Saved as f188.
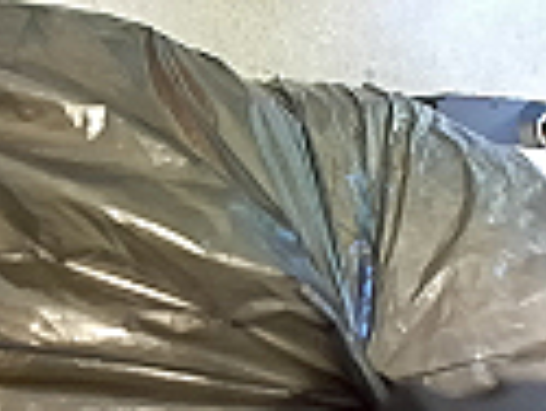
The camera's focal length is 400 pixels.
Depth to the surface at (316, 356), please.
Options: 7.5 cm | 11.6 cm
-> 11.6 cm
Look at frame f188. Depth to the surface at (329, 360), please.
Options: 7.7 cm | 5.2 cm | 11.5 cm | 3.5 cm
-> 11.5 cm
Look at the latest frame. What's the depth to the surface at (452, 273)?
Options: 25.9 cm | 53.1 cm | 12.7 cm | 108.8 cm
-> 12.7 cm
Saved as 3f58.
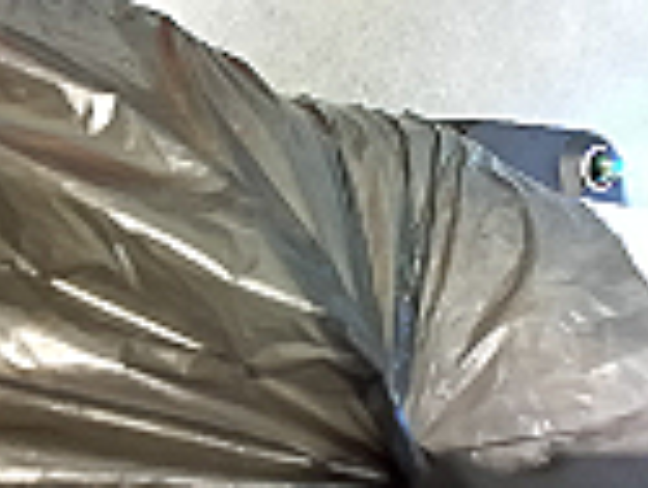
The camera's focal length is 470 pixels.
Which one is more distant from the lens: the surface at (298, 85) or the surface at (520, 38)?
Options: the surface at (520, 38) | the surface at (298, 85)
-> the surface at (520, 38)
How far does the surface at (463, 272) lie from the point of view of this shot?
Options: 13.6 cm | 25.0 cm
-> 13.6 cm
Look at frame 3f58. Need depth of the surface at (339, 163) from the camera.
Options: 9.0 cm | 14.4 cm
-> 14.4 cm
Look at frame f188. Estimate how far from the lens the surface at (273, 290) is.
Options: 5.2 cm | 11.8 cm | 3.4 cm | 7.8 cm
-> 11.8 cm
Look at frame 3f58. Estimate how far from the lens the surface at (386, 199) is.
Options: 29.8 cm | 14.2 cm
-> 14.2 cm
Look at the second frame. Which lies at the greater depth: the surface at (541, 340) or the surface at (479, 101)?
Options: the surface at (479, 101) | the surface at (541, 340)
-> the surface at (479, 101)
